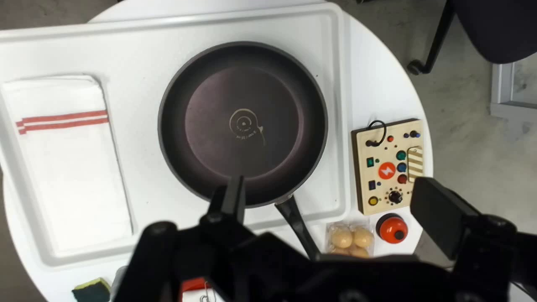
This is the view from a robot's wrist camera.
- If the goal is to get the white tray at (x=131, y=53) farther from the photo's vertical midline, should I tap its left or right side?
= right
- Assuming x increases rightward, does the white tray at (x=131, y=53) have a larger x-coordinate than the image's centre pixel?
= no
